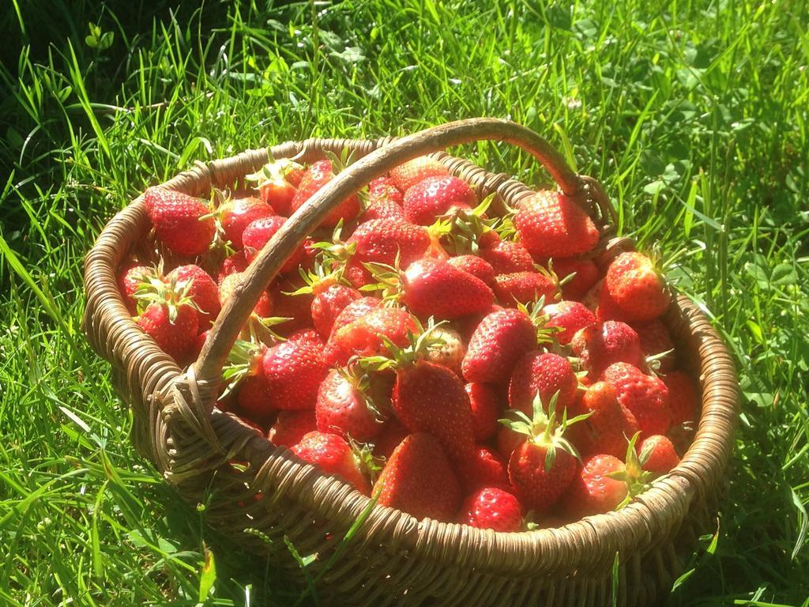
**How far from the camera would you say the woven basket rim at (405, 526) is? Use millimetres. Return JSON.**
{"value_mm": 539}

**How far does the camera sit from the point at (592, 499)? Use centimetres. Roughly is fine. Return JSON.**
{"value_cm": 59}

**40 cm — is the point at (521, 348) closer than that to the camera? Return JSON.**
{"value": false}

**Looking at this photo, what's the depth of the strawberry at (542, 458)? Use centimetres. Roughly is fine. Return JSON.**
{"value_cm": 58}

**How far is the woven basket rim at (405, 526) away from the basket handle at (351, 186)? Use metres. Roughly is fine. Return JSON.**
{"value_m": 0.14}

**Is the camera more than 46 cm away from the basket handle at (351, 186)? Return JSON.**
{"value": true}

